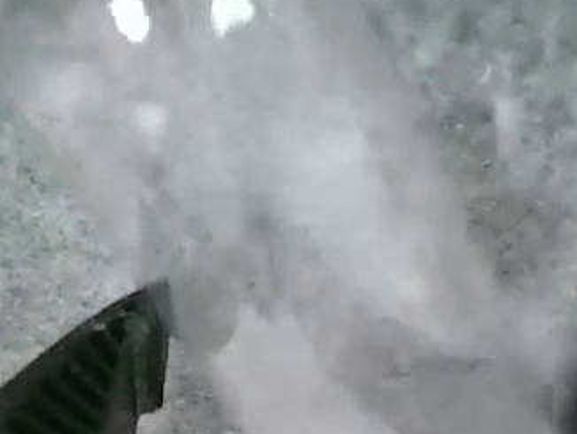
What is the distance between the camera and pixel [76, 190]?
0.128 m
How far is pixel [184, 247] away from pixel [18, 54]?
0.041 m
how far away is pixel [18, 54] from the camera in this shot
0.117 m
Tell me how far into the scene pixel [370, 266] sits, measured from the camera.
0.135 m
